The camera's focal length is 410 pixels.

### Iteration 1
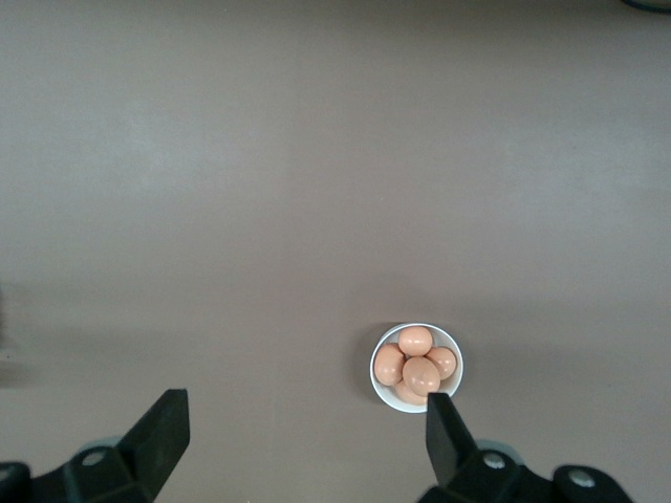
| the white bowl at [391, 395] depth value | 21 inches |

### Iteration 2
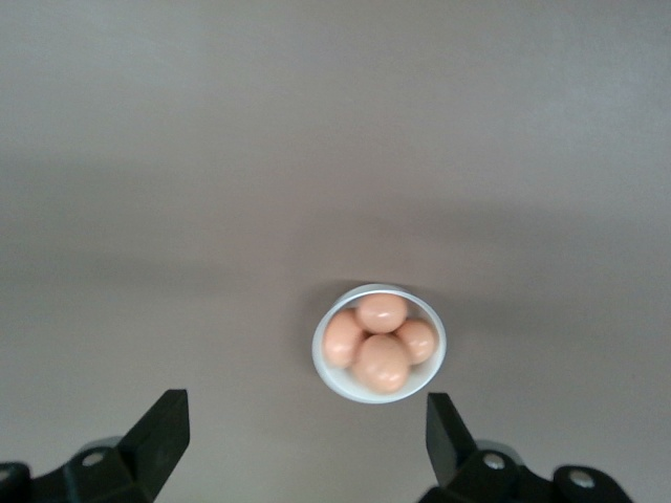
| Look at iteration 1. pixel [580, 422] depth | 23 inches |
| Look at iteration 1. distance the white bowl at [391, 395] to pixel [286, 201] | 11 inches |
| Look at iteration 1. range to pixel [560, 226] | 21 inches |
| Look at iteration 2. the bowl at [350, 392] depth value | 15 inches |
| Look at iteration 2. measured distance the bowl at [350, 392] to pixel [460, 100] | 11 inches |
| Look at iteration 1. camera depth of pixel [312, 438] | 22 inches |
